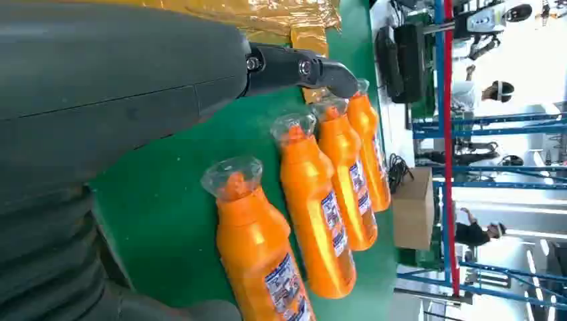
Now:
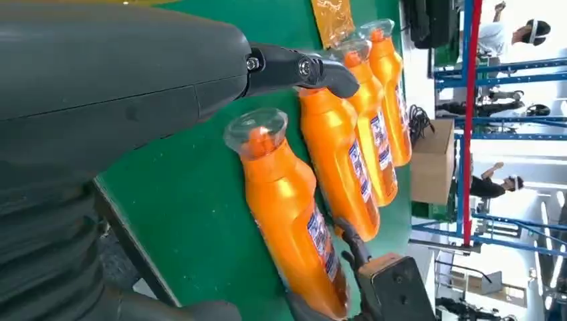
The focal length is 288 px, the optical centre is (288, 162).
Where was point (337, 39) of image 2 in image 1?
[319, 95]
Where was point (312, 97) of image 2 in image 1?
[292, 147]
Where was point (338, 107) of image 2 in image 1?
[315, 158]
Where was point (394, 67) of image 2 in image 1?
[370, 120]
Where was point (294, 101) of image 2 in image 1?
[275, 151]
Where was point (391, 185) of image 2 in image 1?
[371, 230]
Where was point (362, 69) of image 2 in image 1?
[340, 122]
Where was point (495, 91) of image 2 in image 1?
[471, 142]
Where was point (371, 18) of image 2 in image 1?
hidden
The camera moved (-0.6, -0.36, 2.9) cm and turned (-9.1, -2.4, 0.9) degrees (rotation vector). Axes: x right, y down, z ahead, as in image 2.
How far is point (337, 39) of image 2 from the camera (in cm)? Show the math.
Match in image 1: (319, 95)
Lens distortion: small
With the camera's turn undone = (319, 95) rotated by (9.1, 2.4, -0.9) degrees = (332, 43)
Shift in x = 332 - 337 = -5 px, too small to triangulate
Depth: about 44.3 cm
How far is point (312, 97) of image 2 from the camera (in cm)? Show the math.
Match in image 1: (292, 147)
Lens distortion: small
With the camera's turn undone = (292, 147) rotated by (9.1, 2.4, -0.9) degrees = (304, 100)
Shift in x = 304 - 312 = -8 px, too small to triangulate
Depth: about 33.1 cm
